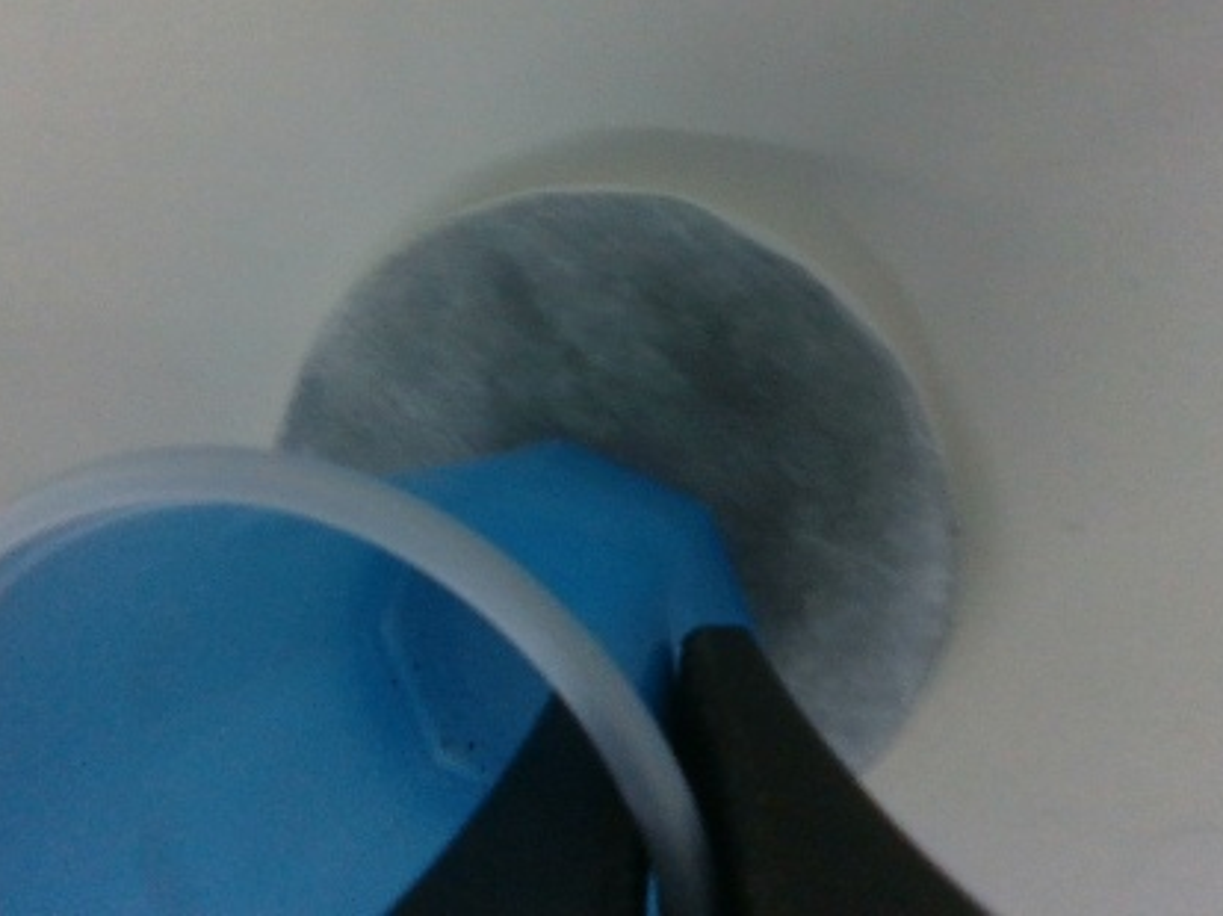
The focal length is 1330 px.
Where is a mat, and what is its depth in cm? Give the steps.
Position in the image: (737, 415)
Edge pixels: (382, 264), (956, 588)
Apparent size = sqrt((956 - 382)^2 + (588 - 264)^2) = 659 px
Actual size: about 8.0 cm
Depth = focal length * actual size / apparent size = 1330 * 8.0 / 659 = 16.1 cm
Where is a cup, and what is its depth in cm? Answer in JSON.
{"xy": [178, 713], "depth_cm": 16.3}
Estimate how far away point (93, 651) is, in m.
0.165
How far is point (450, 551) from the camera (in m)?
0.147
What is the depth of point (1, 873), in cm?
15.8
